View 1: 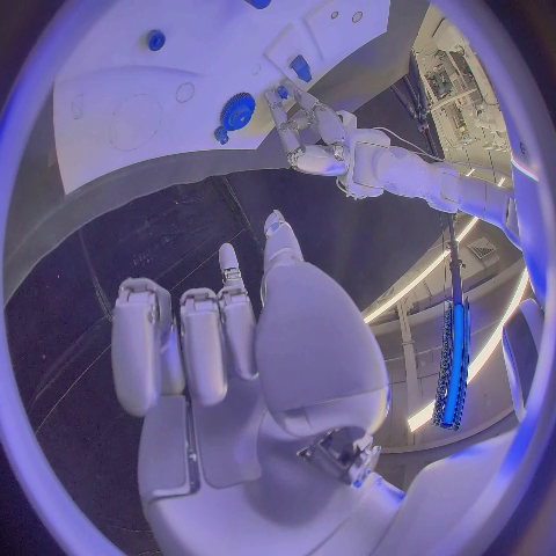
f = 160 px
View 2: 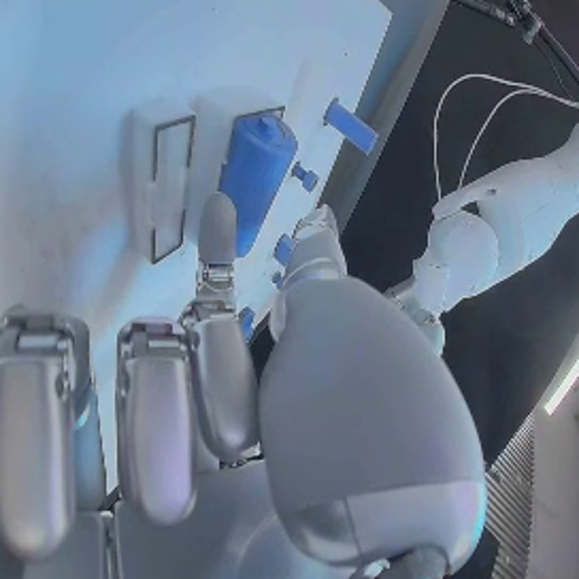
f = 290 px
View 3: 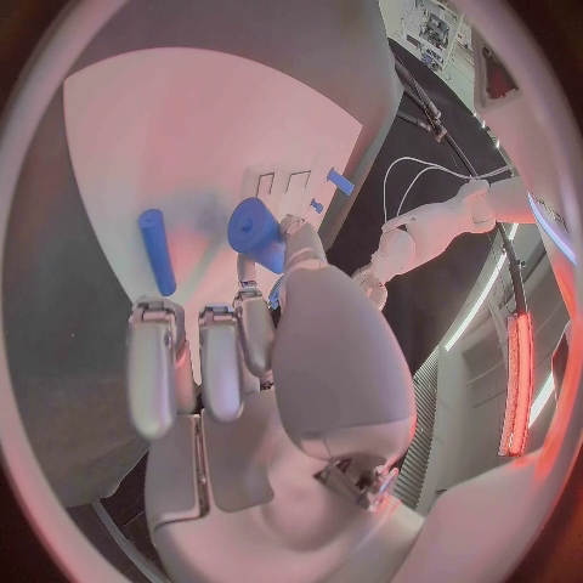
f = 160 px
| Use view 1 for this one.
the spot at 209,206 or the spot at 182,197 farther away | The spot at 209,206 |
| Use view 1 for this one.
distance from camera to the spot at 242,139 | 285 mm |
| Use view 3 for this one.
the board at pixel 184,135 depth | 62 mm |
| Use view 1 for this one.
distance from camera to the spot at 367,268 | 925 mm |
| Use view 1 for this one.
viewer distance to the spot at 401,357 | 1862 mm |
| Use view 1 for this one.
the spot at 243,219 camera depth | 964 mm |
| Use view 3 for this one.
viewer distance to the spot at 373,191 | 594 mm |
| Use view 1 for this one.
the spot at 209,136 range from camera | 210 mm |
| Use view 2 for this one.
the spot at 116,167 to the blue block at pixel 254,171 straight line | 56 mm |
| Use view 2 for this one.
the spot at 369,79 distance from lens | 281 mm |
